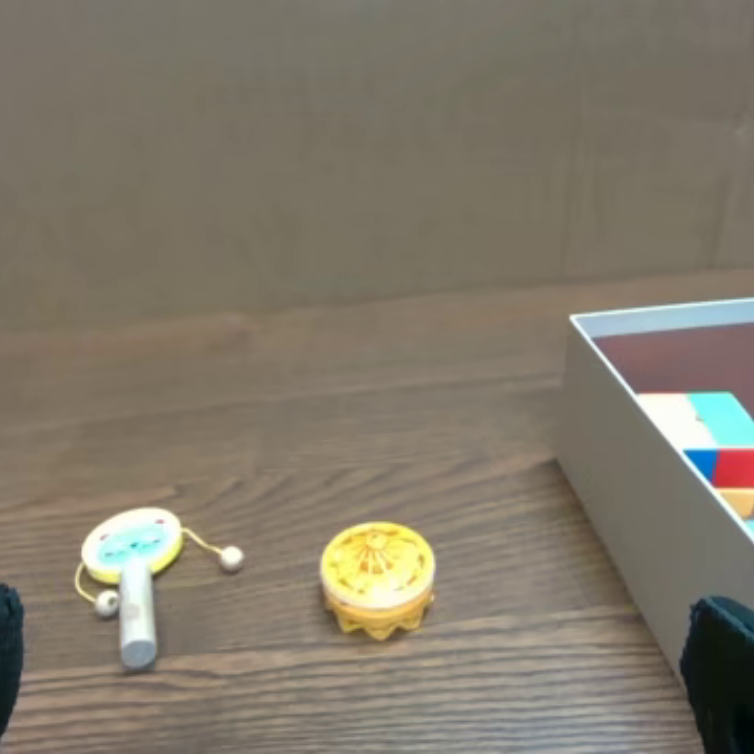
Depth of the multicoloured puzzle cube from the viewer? 13.3 in
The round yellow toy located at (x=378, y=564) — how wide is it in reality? 1.9 in
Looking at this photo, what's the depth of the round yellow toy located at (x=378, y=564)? 12.1 in
